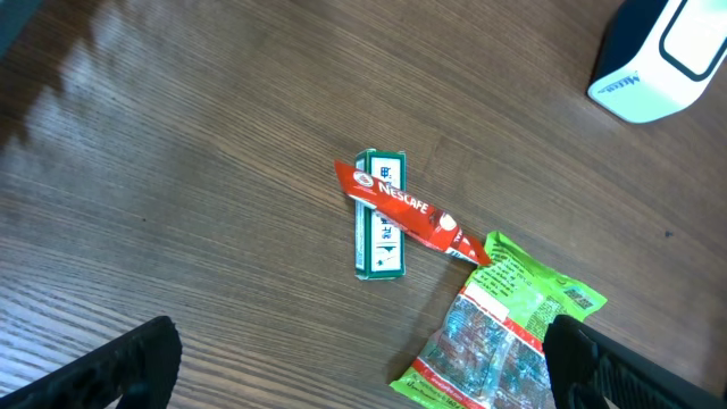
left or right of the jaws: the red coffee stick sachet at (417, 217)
right
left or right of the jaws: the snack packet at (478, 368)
right
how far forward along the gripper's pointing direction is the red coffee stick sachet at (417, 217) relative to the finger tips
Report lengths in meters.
about 0.177 m
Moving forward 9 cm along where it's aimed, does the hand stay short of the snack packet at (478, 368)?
yes
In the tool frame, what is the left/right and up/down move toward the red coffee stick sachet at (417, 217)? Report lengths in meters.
0.040 m right; 0.059 m down
